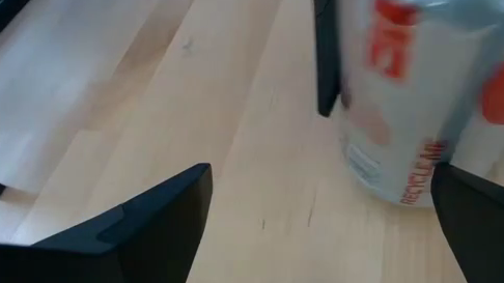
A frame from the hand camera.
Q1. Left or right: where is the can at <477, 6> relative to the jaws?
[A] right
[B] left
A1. A

